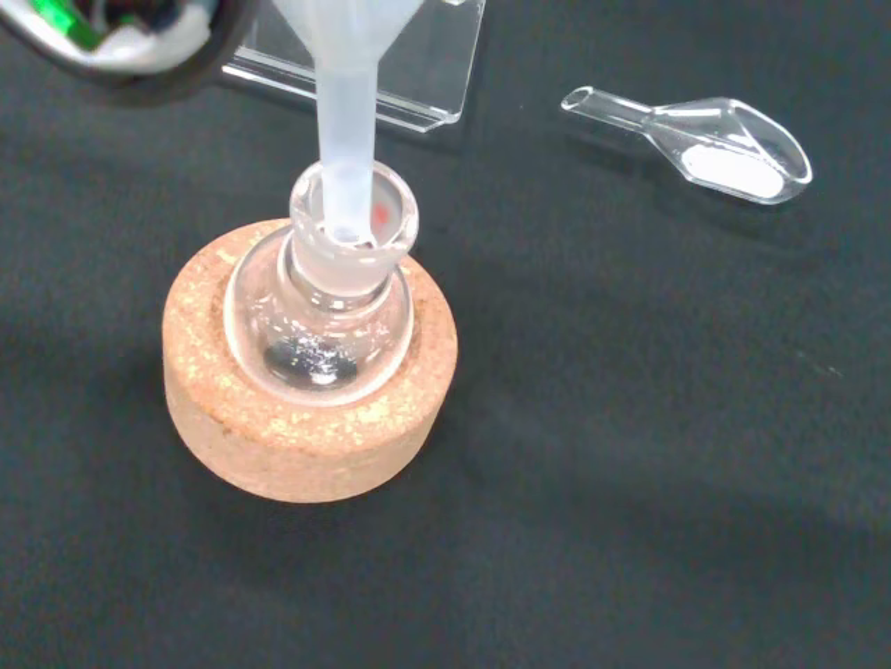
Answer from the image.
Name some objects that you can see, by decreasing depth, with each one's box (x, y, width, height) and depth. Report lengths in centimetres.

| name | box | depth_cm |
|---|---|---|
| glass weighing funnel | [561, 86, 252, 119] | 35.0 |
| clear plastic tray | [223, 0, 263, 132] | 34.3 |
| round glass flask | [224, 163, 194, 244] | 20.6 |

